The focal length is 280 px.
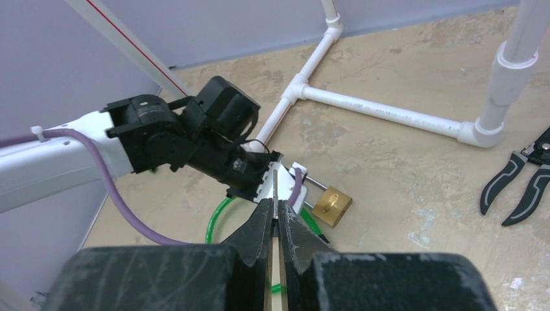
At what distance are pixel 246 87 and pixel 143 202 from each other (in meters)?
0.380

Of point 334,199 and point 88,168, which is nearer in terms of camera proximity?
point 88,168

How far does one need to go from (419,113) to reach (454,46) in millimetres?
183

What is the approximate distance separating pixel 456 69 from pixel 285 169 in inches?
15.24

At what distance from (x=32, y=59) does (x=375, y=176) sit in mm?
813

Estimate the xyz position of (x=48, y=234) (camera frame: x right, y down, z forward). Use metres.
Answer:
(-0.576, 0.188, 0.690)

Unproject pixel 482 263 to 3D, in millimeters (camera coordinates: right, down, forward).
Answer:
(261, 134, 358)

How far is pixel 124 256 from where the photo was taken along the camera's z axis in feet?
0.108

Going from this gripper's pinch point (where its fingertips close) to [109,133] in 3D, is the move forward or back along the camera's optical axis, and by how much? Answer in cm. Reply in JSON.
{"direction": "forward", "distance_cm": 12.1}

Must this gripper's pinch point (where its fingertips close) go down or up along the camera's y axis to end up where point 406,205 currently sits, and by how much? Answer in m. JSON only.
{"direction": "down", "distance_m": 0.045}

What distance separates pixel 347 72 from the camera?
0.608 meters

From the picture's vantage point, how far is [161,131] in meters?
0.292

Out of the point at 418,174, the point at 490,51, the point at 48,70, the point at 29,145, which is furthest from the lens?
the point at 48,70

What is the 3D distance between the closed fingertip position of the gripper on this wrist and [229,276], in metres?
0.115

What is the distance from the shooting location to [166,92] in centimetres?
87.5

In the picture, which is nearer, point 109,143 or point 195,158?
point 109,143

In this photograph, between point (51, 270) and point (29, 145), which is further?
point (51, 270)

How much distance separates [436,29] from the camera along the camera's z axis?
56.5cm

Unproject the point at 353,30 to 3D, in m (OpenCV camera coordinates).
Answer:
(0.174, -0.309, 0.669)

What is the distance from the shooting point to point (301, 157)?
0.553m

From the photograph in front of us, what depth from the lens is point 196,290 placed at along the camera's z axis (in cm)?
3.0

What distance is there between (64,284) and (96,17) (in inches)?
14.10

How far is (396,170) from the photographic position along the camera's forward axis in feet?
1.514

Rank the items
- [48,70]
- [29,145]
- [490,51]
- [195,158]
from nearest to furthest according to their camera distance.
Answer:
[29,145], [195,158], [490,51], [48,70]

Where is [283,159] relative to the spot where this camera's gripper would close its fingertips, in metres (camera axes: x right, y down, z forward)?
(0.009, -0.025, 0.418)

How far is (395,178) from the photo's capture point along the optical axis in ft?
1.499

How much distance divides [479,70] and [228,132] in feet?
1.477
